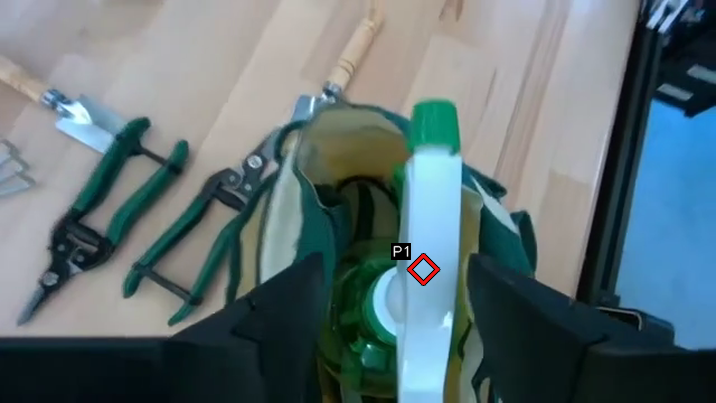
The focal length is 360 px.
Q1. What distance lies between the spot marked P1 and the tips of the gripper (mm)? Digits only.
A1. 10

